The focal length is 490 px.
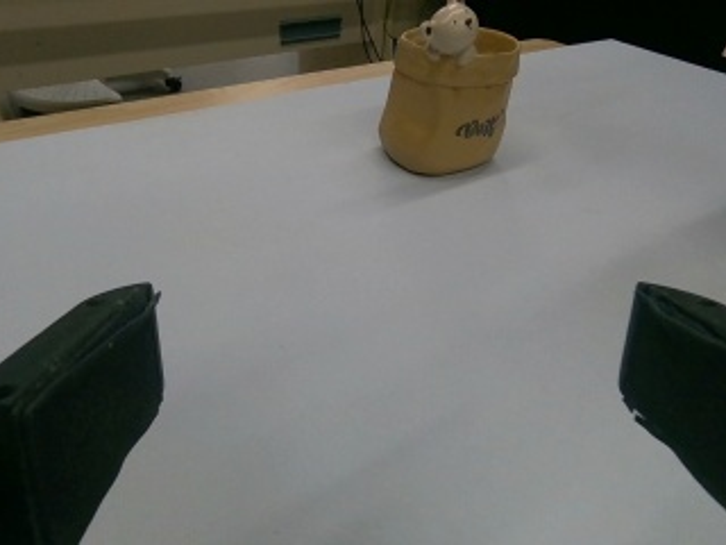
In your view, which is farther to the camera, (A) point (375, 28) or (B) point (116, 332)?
(A) point (375, 28)

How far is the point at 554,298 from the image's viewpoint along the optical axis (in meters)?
0.246

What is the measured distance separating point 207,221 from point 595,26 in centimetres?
115.2

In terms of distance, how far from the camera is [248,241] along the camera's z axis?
26.4 centimetres

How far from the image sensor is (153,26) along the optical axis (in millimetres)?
1287

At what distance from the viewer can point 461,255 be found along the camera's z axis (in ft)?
0.881

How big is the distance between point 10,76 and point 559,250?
4.511 feet

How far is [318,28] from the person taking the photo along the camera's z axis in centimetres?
150.9

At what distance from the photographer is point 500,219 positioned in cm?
29.9

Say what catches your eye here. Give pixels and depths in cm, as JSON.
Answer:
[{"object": "cup", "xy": [450, 101], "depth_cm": 30.1}]

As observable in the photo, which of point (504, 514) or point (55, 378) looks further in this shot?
point (504, 514)

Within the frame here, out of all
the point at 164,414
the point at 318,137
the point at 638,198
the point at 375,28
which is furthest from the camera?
the point at 375,28

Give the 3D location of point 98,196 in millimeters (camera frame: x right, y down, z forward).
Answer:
(-160, -46, 289)

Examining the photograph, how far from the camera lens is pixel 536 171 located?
0.349 metres

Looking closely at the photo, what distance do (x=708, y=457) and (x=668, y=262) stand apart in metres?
0.232

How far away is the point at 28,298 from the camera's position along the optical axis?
0.218 meters

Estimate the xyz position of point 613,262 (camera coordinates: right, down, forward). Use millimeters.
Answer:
(135, -6, 273)

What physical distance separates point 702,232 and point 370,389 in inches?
9.28
